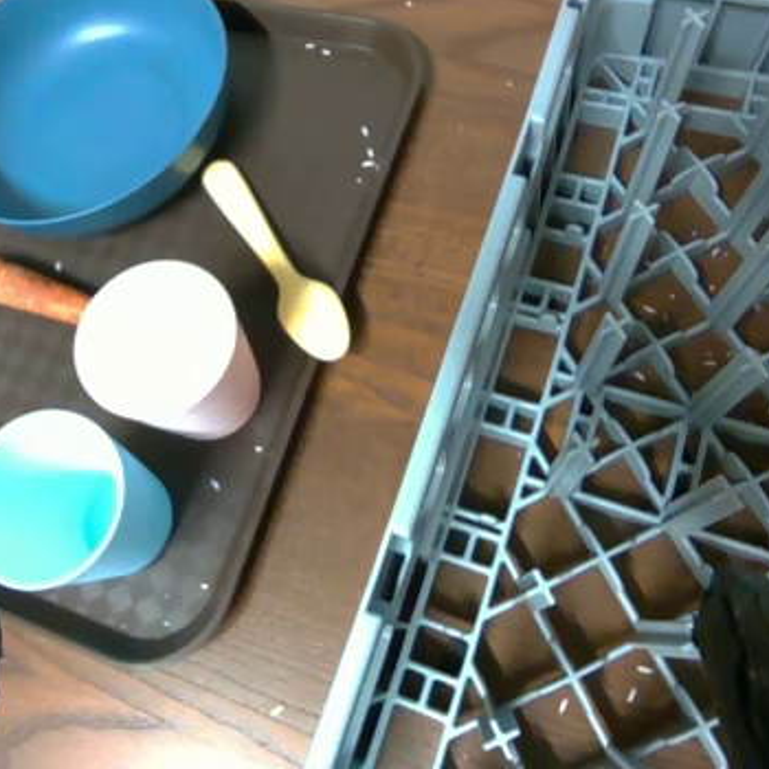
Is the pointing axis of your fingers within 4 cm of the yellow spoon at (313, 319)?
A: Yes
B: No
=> B
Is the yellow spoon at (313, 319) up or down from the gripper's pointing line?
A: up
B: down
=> B
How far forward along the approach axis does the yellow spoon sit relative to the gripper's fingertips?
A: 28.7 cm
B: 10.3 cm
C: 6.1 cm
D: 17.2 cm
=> A
